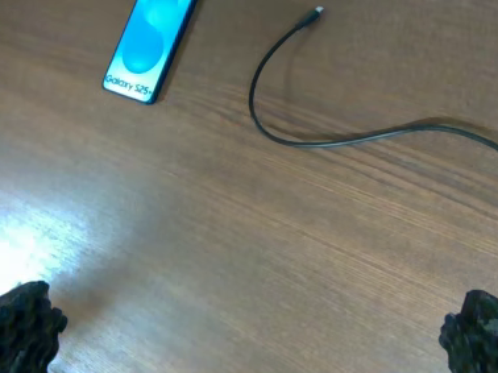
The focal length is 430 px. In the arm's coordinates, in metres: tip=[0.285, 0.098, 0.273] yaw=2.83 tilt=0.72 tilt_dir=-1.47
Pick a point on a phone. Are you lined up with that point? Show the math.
Phone: at (140, 62)
Spot straight below the gripper: (372, 266)
Offset right in the image ≈ -0.238 m
Offset up in the image ≈ 0.213 m
Image right, in the arm's axes = (cos(yaw), sin(yaw)) = (cos(2.83), sin(2.83)) = (-0.952, 0.307)
Image up, in the arm's axes = (-sin(yaw), cos(yaw)) = (-0.307, -0.952)
Move = offset right · image right + offset up · image up = -0.238 · (-0.952, 0.307) + 0.213 · (-0.307, -0.952) = (0.161, -0.276) m
Target = tip + move = (0.285, 0.098) + (0.161, -0.276) = (0.446, -0.178) m
Length of the move = √(0.161² + (-0.276)²) = 0.320 m
Lined up (within 0.02 m)? 0.320 ≥ 0.02, so no
